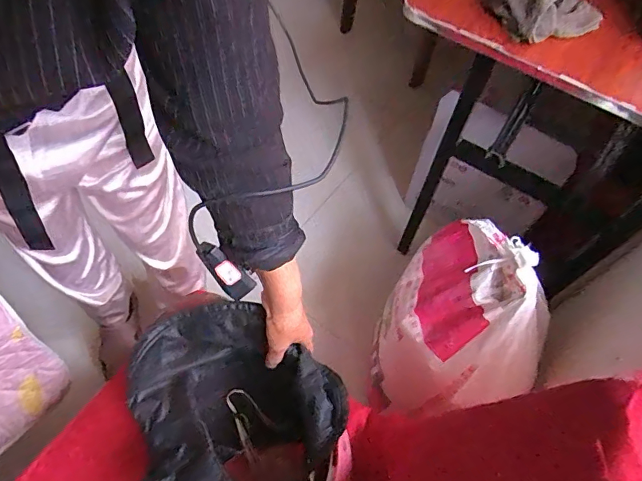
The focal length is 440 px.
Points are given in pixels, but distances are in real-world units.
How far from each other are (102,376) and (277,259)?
831 mm

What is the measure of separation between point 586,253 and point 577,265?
4.5 centimetres

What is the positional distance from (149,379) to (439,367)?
0.446 meters

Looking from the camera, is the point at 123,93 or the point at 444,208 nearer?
the point at 123,93

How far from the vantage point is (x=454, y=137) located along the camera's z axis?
894 mm

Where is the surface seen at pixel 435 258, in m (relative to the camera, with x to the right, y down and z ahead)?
(0.210, 0.034, 0.821)

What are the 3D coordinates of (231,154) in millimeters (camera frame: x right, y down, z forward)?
(-71, -68, 352)

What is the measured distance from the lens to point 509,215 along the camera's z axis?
3.654 ft

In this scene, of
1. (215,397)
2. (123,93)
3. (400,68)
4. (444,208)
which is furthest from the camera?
(400,68)

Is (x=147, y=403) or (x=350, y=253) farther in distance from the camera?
(x=350, y=253)

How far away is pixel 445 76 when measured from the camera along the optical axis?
142.3 centimetres

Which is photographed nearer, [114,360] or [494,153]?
[494,153]

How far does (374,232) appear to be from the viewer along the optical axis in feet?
4.335

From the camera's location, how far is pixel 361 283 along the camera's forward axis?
1.303 metres

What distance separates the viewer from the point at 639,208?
2.557 feet

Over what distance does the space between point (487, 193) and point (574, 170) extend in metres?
0.271

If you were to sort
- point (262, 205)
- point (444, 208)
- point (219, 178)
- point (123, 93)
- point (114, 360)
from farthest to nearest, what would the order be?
point (444, 208), point (114, 360), point (123, 93), point (262, 205), point (219, 178)

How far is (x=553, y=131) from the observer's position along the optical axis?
0.914 m

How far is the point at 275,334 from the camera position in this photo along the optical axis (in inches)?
21.81

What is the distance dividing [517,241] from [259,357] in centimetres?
41.0

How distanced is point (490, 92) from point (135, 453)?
0.859m

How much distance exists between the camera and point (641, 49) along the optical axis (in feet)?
2.345

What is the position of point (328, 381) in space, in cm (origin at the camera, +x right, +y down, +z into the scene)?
(0.9, 18.1, 56.9)
